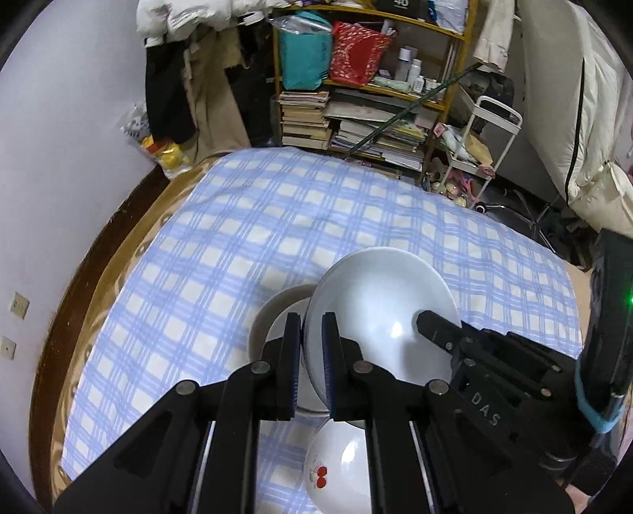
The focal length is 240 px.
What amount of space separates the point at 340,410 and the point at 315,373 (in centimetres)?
5.6

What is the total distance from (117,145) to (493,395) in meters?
1.23

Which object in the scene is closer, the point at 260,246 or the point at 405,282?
the point at 405,282

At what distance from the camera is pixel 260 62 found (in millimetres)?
772

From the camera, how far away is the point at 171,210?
409mm

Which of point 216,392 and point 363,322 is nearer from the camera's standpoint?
point 216,392

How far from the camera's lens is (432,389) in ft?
0.21

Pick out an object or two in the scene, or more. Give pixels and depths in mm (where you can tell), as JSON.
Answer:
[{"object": "white bowl", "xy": [340, 471]}, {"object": "yellow-framed wooden shelf", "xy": [376, 89], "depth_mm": 743}, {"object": "blue-and-cream checked cloth", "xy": [277, 237], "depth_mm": 353}, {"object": "teal bag", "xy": [305, 59], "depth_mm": 648}, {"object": "red patterned bag", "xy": [356, 51], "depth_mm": 625}]

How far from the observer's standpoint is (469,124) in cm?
58.7

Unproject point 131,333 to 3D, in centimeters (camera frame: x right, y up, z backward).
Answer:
(-26.3, -11.0, -26.9)

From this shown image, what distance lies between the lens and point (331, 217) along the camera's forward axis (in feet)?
1.26

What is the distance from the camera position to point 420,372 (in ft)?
0.48

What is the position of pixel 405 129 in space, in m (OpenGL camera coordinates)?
(0.385, 0.538, -0.870)

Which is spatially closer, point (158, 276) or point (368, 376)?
point (368, 376)

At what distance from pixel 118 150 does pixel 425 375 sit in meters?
1.20

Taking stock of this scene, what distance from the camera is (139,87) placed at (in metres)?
0.64

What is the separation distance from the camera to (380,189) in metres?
0.42

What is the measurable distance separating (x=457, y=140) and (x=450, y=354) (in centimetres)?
86.8
